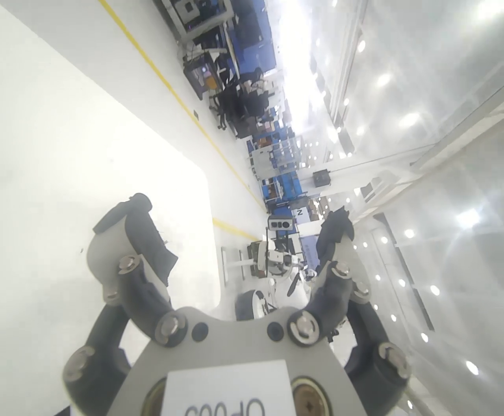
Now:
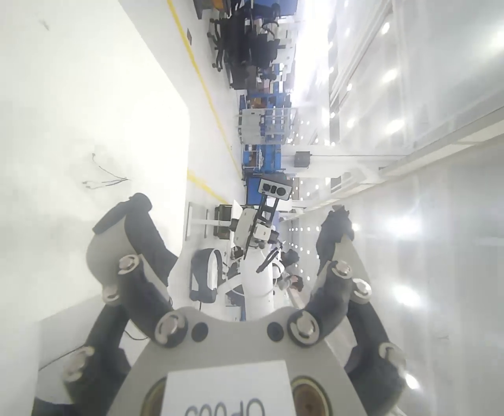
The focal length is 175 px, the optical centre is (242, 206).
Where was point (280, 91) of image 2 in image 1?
[281, 126]
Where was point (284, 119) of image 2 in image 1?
[292, 148]
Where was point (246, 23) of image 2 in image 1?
[238, 89]
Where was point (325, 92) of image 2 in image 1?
[325, 113]
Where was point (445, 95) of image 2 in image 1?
[452, 77]
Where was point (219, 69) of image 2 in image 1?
[223, 128]
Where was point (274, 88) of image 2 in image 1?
[275, 126]
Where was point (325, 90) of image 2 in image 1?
[323, 112]
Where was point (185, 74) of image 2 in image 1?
[198, 141]
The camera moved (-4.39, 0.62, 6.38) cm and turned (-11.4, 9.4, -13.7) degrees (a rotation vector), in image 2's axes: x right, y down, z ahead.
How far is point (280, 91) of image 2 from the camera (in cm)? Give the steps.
In image 1: (281, 126)
Lens distortion: small
With the camera's turn undone = (281, 126) rotated by (11.4, -9.4, 13.7) degrees = (278, 93)
Disparity in x = 278 - 280 = -2 px, too small to triangulate
Estimated depth ≈ 539.3 cm
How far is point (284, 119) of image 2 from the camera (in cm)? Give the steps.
In image 1: (292, 148)
Lens distortion: small
With the camera's turn undone = (292, 148) rotated by (11.4, -9.4, 13.7) degrees = (282, 121)
Disparity in x = 282 - 284 = -2 px, too small to triangulate
Estimated depth ≈ 544.3 cm
